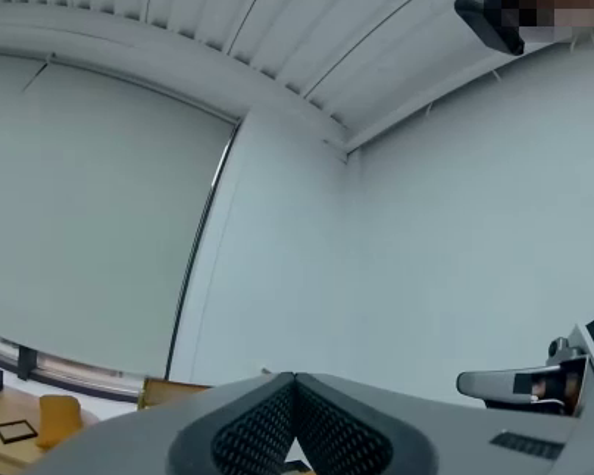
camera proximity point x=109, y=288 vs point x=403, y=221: point x=109, y=288
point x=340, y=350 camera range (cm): 144
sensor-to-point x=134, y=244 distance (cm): 113
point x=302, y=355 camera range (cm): 137
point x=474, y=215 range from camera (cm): 105
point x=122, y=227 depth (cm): 111
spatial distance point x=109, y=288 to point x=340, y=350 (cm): 153
